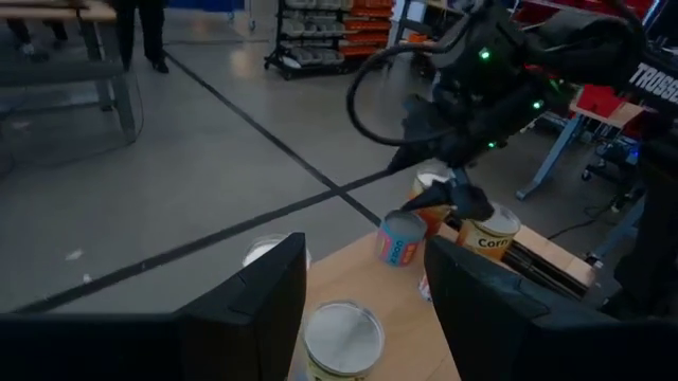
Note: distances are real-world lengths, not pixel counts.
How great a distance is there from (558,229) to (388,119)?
6.364 ft

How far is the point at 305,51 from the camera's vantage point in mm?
4446

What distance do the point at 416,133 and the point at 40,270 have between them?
71.94 inches

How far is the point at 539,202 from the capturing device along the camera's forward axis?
271.6cm

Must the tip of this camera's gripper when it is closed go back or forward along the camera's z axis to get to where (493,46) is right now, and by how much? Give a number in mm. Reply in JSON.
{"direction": "forward", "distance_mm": 195}

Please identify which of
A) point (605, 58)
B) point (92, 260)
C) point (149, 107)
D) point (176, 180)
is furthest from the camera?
point (149, 107)

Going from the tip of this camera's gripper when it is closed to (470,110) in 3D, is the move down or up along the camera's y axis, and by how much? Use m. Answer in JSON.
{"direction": "up", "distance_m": 0.108}

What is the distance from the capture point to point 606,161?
340.6 cm

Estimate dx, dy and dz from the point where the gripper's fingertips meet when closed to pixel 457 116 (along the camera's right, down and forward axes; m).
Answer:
(0.114, -0.101, 0.257)

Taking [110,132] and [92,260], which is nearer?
[92,260]

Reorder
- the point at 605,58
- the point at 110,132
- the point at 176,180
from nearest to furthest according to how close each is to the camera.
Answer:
the point at 605,58, the point at 176,180, the point at 110,132

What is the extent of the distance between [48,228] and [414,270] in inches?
77.27

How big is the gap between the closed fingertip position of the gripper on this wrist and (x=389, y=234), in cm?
37.3

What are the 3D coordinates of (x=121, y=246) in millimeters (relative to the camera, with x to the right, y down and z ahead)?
(-1080, 258, 1671)

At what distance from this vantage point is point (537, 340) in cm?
5.7

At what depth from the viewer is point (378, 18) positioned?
16.447 feet

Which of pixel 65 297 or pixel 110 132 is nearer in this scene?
pixel 65 297

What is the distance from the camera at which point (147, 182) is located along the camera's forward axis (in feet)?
6.937

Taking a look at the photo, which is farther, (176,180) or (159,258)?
(176,180)

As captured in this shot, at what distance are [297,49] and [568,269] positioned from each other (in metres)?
4.280

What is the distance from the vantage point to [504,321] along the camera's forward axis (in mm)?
66

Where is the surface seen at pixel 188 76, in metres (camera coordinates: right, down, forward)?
(-1.643, -1.255, 3.659)

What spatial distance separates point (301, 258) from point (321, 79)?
14.825 ft

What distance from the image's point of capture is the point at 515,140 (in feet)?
12.188

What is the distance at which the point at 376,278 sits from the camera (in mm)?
468

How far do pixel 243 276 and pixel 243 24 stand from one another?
6.321 m

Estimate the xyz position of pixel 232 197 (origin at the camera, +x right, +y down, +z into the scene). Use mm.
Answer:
(-679, 24, 2143)
